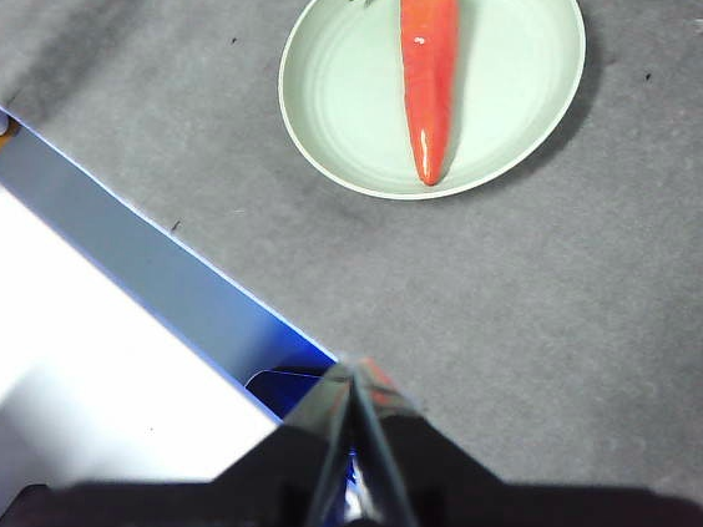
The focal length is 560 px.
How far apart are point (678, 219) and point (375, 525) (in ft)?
1.01

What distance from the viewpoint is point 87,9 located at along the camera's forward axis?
495 mm

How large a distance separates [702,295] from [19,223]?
1.580 ft

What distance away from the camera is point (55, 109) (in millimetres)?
469

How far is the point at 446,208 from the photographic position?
0.36 m

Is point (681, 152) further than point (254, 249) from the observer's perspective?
No

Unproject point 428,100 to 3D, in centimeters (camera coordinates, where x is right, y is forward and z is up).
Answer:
(4.7, 34.8, 10.1)

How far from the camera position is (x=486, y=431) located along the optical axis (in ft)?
1.02

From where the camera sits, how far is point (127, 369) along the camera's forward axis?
408mm

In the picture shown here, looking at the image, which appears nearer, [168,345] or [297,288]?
[297,288]

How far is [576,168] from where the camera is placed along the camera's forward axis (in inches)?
13.45

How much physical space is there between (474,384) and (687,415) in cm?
10.7

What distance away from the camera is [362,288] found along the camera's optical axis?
1.168 ft

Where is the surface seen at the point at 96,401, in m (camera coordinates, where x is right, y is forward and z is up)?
(-0.177, 0.393, -0.096)

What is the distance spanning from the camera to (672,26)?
0.35 m

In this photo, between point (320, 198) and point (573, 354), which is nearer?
point (573, 354)

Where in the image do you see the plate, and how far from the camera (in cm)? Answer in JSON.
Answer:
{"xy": [519, 80], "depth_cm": 36.6}

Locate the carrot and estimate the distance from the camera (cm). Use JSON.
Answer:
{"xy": [430, 70], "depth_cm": 35.2}

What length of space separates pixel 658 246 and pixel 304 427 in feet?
0.94
